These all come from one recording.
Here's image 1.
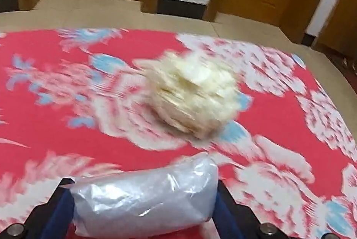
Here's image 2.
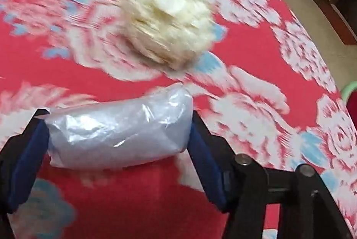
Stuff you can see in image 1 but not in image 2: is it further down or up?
up
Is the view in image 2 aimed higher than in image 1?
no
